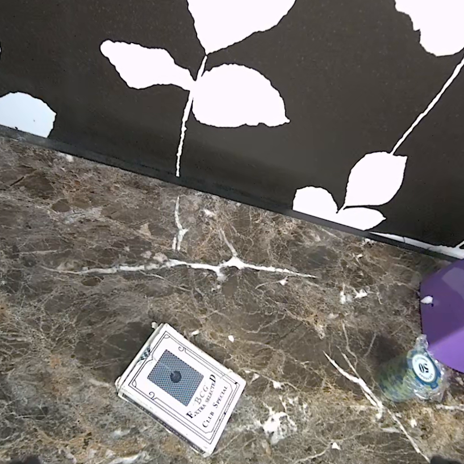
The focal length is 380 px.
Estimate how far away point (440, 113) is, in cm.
41.5
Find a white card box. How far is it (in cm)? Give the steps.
Position in the image: (174, 379)
Opposite edges: (136, 355), (228, 419)
Span in pixels = sqrt((228 - 136)^2 + (419 - 355)^2) = 112 px
True span ≈ 9.2 cm
Distance = focal length * true span / span in pixels = 380 * 9.2 / 112 = 31.2 cm
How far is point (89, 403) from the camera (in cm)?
31.0
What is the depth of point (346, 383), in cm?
40.0
